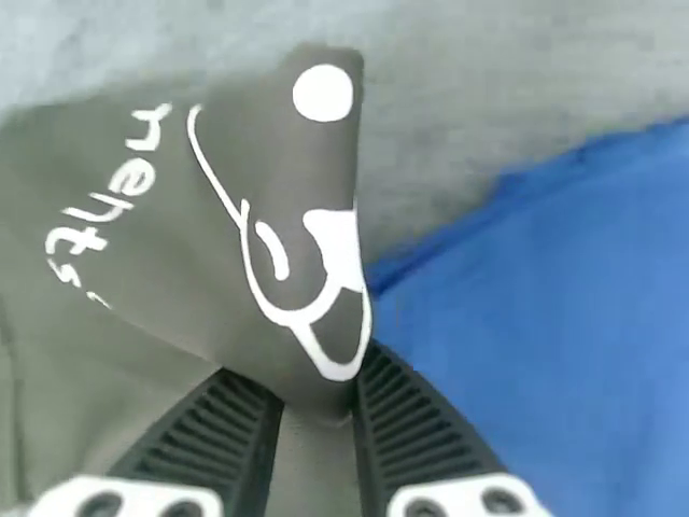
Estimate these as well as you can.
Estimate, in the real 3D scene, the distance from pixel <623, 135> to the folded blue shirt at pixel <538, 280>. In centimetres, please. 7.2
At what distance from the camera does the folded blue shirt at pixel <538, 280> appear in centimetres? 18.2
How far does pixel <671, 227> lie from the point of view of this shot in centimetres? 18.0
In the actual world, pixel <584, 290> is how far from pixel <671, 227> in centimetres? 3.9
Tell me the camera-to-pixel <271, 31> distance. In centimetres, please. 19.1
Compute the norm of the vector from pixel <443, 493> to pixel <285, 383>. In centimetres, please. 4.9
